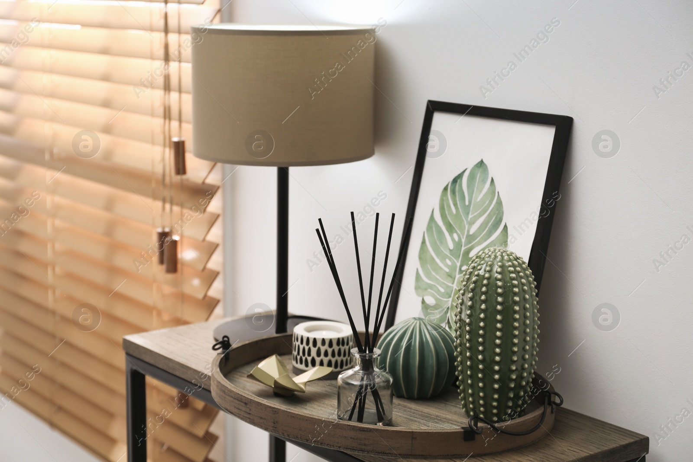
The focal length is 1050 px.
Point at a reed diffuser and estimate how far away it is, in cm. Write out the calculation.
Pixel: (365, 374)
Edge pixels: (353, 212), (365, 422)
Size in pixels = sqrt((365 - 353)^2 + (422 - 212)^2) = 210 px
Physical size ≈ 22.5 cm
Distance = focal length * physical size / size in pixels = 1050 * 22.5 / 210 = 112.5 cm
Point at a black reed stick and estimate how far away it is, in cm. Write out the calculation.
Pixel: (365, 311)
Edge pixels: (353, 212), (361, 422)
Size in pixels = sqrt((361 - 353)^2 + (422 - 212)^2) = 210 px
Physical size ≈ 22.6 cm
Distance = focal length * physical size / size in pixels = 1050 * 22.6 / 210 = 113.0 cm
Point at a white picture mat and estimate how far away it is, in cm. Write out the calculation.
Pixel: (508, 174)
Edge pixels: (396, 321), (526, 124)
Size in pixels = sqrt((526 - 396)^2 + (321 - 124)^2) = 236 px
Physical size ≈ 28.5 cm
Distance = focal length * physical size / size in pixels = 1050 * 28.5 / 236 = 126.8 cm
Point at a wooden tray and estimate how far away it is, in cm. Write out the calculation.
Pixel: (350, 436)
Edge pixels: (211, 384), (541, 436)
Size in pixels = sqrt((541 - 211)^2 + (436 - 384)^2) = 334 px
Physical size ≈ 35.4 cm
Distance = focal length * physical size / size in pixels = 1050 * 35.4 / 334 = 111.3 cm
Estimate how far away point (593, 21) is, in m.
1.17
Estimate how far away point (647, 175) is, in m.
1.14
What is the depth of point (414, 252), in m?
1.36
